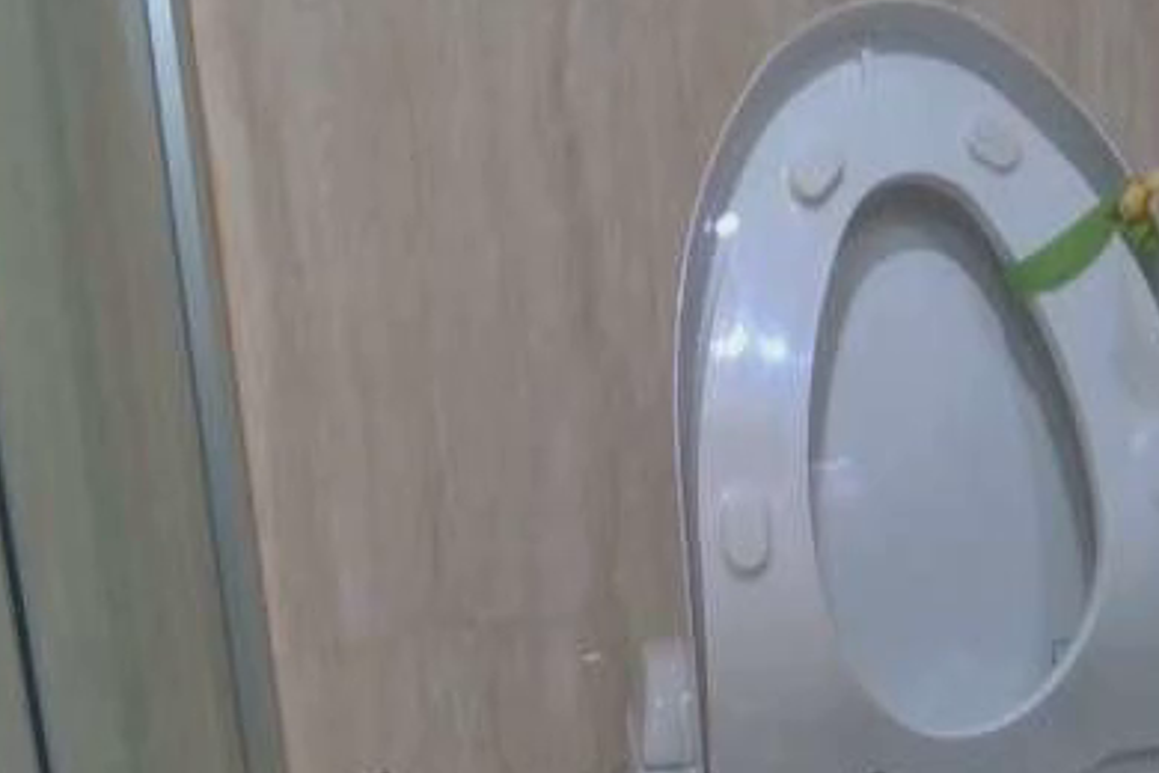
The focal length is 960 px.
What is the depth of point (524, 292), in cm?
97.2
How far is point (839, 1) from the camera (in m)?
0.948
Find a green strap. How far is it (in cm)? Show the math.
Position in the image: (1083, 242)
Endpoints: (1006, 272), (1152, 220)
Size in the image = √((1152 − 1006)² + (272 − 220)²) = 155 px
True size ≈ 10.2 cm
Distance = focal length × true size ÷ size in the image = 960 × 10.2 ÷ 155 = 63.2 cm
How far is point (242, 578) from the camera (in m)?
0.961
